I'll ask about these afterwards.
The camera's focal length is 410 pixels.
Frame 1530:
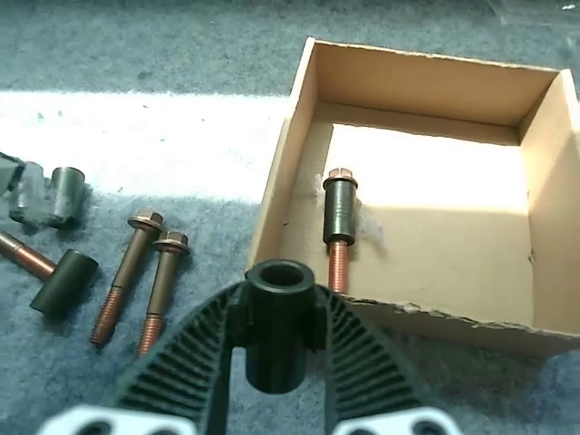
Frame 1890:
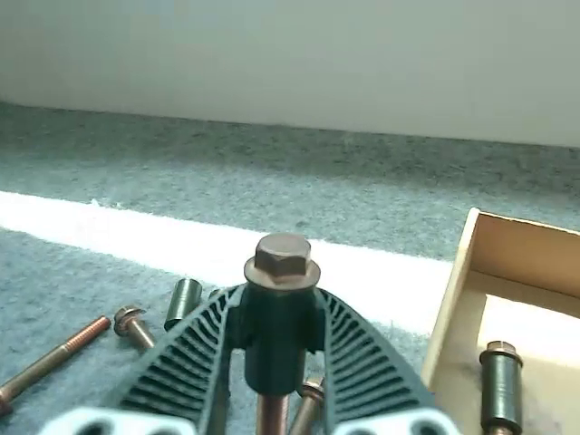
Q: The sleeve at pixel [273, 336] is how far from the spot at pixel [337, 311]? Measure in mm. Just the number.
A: 19
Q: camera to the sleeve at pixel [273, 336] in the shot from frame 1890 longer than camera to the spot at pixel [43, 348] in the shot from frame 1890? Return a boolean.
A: False
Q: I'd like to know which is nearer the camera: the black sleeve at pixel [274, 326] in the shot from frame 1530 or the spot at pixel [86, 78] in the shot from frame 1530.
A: black sleeve at pixel [274, 326] in the shot from frame 1530
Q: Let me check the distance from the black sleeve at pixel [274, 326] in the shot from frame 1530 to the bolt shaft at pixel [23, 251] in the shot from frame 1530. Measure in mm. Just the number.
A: 185
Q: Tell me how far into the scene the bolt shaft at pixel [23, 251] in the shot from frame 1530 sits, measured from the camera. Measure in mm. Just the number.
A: 226
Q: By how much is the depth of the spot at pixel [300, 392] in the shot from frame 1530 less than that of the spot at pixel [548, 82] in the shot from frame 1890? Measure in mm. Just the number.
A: 182
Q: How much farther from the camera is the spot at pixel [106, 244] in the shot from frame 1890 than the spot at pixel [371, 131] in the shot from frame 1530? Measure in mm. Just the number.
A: 55
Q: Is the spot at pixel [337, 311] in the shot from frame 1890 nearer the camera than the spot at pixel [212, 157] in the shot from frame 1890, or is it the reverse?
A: spot at pixel [337, 311] in the shot from frame 1890
